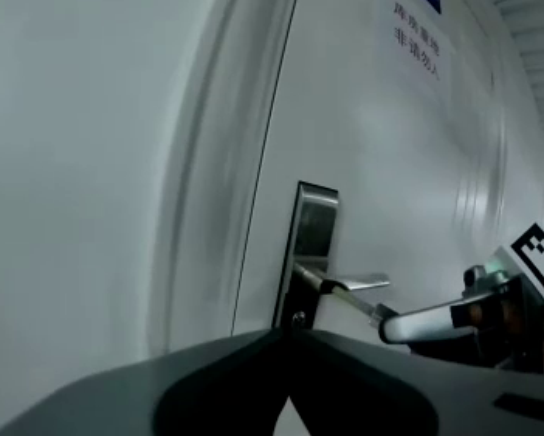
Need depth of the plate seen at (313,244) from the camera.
328 mm
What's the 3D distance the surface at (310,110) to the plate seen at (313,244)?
191 mm
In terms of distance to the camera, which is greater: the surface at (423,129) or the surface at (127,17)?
the surface at (423,129)
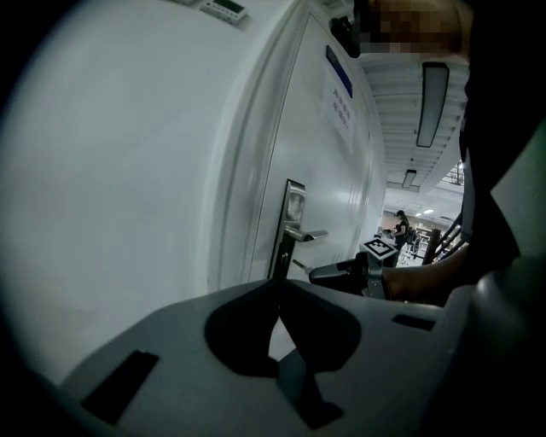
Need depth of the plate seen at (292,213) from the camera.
322 mm
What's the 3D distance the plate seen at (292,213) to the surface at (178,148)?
268 mm
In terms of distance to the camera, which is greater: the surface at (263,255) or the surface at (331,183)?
the surface at (331,183)
